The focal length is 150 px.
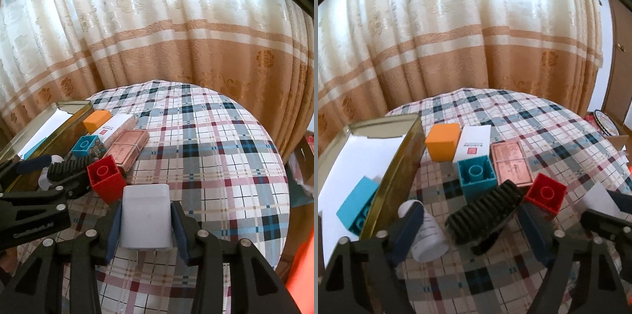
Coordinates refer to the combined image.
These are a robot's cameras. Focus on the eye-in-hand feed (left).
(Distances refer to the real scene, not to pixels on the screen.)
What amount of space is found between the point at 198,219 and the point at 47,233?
0.419ft

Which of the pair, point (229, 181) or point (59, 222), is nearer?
point (59, 222)

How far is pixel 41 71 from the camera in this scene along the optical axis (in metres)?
0.450

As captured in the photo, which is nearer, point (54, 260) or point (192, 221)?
point (54, 260)

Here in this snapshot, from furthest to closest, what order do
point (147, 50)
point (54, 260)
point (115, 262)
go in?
point (147, 50) > point (115, 262) > point (54, 260)

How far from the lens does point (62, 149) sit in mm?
233

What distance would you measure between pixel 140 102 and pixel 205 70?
0.249 meters

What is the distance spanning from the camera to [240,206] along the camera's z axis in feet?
0.399

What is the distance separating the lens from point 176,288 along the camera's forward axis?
0.082m

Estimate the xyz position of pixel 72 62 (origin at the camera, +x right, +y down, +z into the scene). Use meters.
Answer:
(-0.341, -0.406, 0.452)

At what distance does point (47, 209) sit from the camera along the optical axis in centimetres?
7.9

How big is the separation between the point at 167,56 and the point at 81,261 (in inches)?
17.95

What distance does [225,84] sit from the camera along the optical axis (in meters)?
0.474

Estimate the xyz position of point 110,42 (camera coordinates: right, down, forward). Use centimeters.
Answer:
(-13.6, -36.8, 35.0)

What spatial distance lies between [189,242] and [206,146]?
5.66 inches

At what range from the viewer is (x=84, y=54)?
38.8 centimetres

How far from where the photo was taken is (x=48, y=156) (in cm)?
17.2

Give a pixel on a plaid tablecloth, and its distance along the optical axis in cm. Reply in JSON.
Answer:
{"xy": [216, 149], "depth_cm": 18.1}
